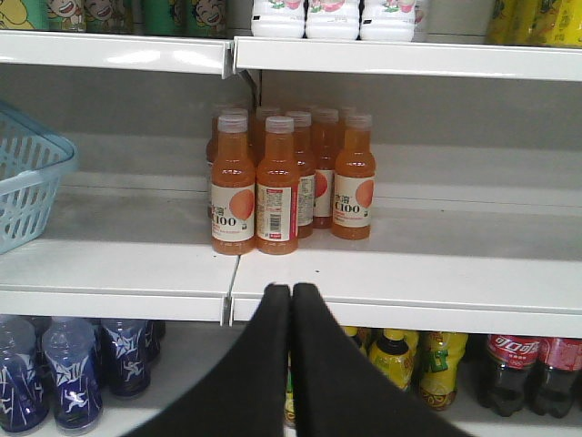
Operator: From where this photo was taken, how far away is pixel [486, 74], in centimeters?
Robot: Its depth is about 44 cm.
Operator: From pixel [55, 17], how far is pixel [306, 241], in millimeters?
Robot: ~447 mm
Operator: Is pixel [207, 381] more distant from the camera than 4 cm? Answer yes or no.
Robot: Yes.
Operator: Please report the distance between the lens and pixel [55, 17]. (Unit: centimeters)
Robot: Approximately 54 cm.
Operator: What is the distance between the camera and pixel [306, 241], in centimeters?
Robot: Around 71 cm.
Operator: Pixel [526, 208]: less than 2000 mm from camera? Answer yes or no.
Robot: Yes.
